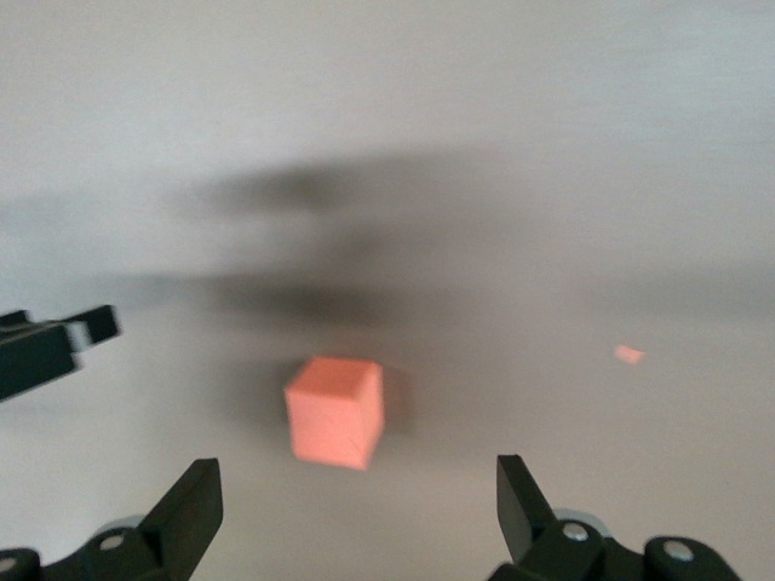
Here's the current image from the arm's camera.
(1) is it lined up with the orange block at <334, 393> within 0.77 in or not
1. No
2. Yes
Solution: 1
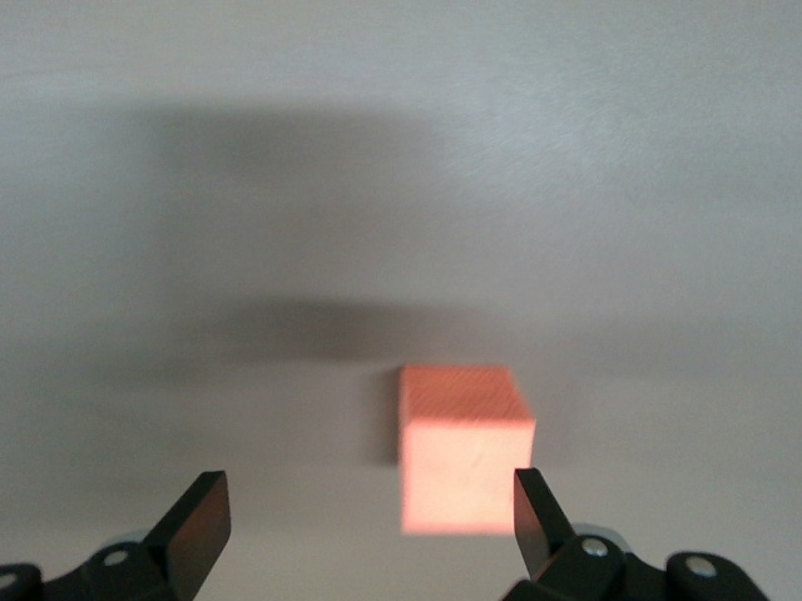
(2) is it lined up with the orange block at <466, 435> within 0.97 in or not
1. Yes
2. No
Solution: 2
